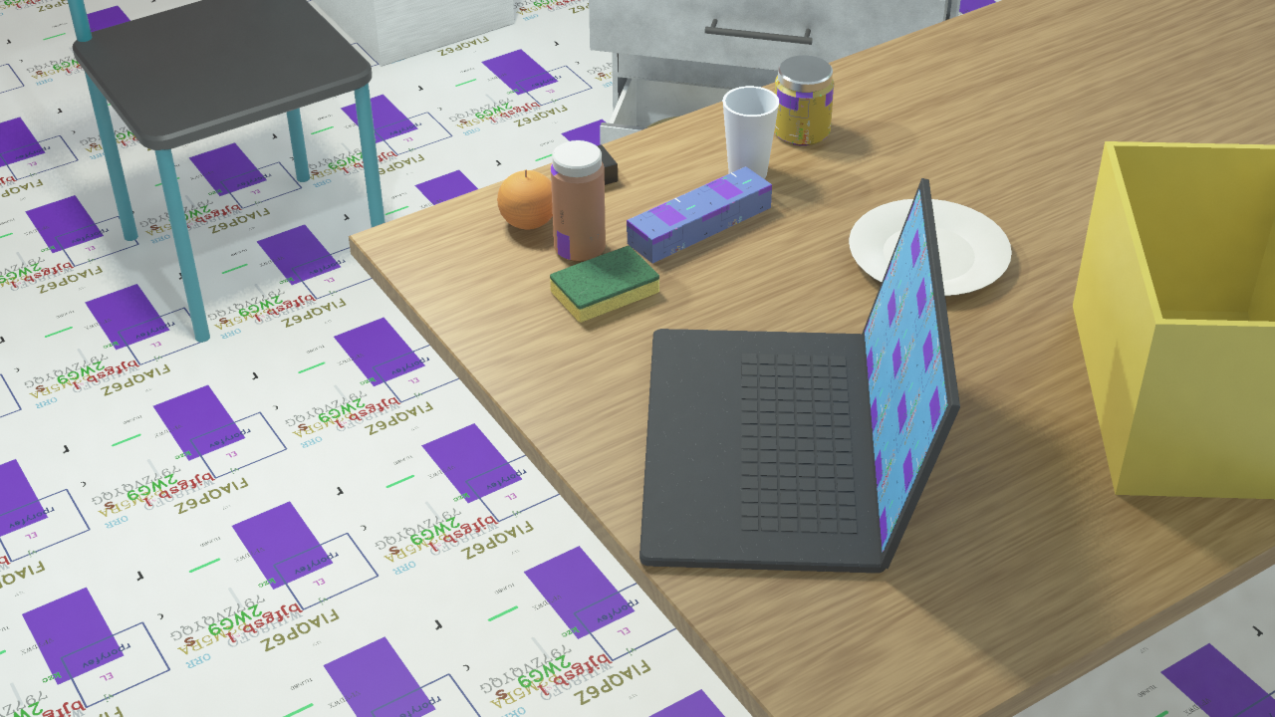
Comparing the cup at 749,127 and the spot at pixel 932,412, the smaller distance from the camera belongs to the spot at pixel 932,412.
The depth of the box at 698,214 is 2.07 m.
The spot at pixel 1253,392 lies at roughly 1.68 m from the camera.
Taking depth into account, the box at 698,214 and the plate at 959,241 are 0.31 m apart.
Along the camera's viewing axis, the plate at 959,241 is 2.08 m out.
